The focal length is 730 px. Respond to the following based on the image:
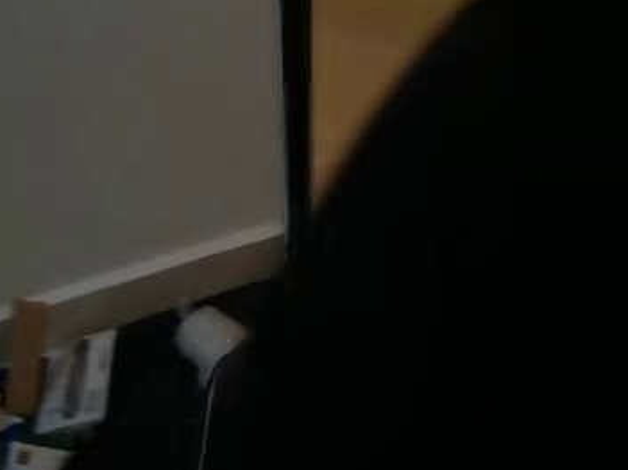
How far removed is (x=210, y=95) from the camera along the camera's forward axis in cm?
70.1

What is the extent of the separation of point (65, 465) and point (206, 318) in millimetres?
220

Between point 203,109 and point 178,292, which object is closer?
point 203,109

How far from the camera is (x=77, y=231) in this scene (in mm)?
770

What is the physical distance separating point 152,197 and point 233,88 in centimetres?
15.9

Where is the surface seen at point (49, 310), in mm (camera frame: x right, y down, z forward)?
(-312, 88, 832)

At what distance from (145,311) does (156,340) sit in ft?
0.145

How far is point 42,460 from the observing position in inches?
29.86

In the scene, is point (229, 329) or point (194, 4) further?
point (229, 329)

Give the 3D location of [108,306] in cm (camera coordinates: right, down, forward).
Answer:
(-25.4, 8.7, 87.2)

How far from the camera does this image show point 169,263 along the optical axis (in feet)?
2.847

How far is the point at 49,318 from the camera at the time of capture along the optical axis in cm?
84.0

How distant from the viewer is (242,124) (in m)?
0.747

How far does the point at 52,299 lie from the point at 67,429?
0.490ft

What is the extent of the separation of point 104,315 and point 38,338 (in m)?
0.085

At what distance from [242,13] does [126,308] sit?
419 millimetres

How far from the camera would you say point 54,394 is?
2.715 feet

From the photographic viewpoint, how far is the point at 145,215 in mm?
797

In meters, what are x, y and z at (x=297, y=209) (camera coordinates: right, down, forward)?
(-0.022, -0.032, 0.892)

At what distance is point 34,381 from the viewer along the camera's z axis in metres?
0.824

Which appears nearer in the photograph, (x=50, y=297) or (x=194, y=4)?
(x=194, y=4)
